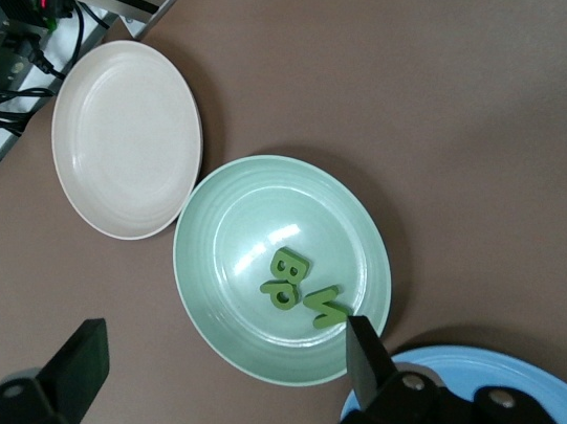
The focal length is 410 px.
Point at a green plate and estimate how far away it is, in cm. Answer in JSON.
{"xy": [233, 226], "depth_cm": 37.7}
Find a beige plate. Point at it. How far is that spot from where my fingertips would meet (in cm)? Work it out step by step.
Where the fingertips would meet: at (228, 322), depth ≈ 16.4 cm
Beige plate: at (125, 137), depth ≈ 42.9 cm
Ahead = object depth - fingertip depth = 42.9 - 16.4 = 26.5 cm
Right of the fingertips ≈ -12.6 cm
Down from the fingertips ≈ -10.0 cm
Straight-line distance = sqrt(ahead^2 + right^2 + down^2) = sqrt(26.5^2 + (-12.6)^2 + (-10.0)^2) = 31.0 cm
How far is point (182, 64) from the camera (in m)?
0.393
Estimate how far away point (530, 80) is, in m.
0.272
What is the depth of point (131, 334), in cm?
45.9
